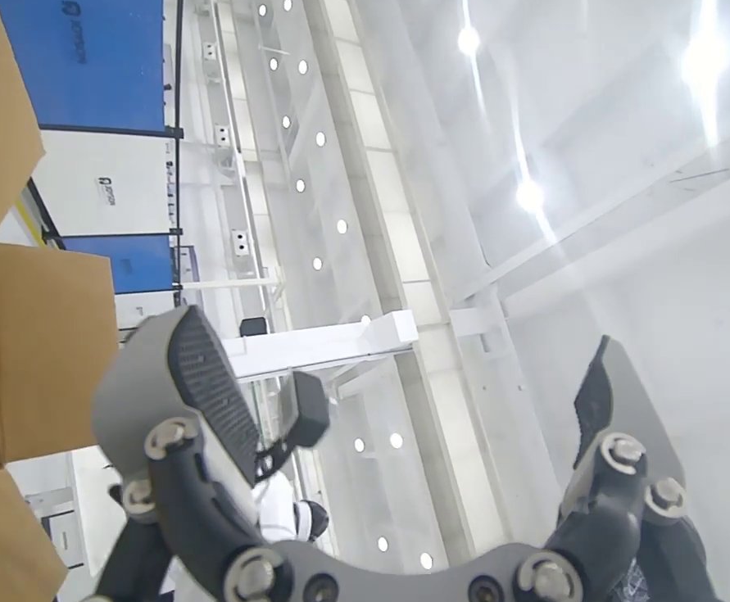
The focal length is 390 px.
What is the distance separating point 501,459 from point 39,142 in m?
4.845

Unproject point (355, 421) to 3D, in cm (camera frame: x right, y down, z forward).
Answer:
(-13.4, 190.3, 613.9)

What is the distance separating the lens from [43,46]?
2150 mm

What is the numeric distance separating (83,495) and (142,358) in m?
1.793

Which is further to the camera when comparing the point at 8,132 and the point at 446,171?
the point at 446,171

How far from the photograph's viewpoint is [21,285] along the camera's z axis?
433mm

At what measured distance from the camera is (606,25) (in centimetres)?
286.2

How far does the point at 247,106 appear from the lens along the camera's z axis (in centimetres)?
699.6

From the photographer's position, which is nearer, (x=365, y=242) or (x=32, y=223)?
(x=32, y=223)

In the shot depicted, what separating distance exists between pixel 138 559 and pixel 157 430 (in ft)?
0.083

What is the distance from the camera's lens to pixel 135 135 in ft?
9.372

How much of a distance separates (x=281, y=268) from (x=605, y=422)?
22.988ft

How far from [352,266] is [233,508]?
5615 millimetres

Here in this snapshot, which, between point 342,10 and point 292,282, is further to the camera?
point 292,282

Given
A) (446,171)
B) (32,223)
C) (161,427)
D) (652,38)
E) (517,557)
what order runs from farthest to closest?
(446,171), (32,223), (652,38), (161,427), (517,557)

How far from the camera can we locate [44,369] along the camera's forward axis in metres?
0.426

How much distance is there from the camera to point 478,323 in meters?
4.514

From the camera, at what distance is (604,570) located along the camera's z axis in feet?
0.189

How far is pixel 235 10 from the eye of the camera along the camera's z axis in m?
7.049

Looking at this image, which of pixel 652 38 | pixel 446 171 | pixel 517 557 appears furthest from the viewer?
pixel 446 171

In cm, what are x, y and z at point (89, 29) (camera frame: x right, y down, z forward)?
(-145.0, -142.5, 213.0)

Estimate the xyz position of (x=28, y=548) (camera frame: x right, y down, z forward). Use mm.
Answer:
(-298, 217, 341)

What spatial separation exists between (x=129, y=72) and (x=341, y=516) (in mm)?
6036
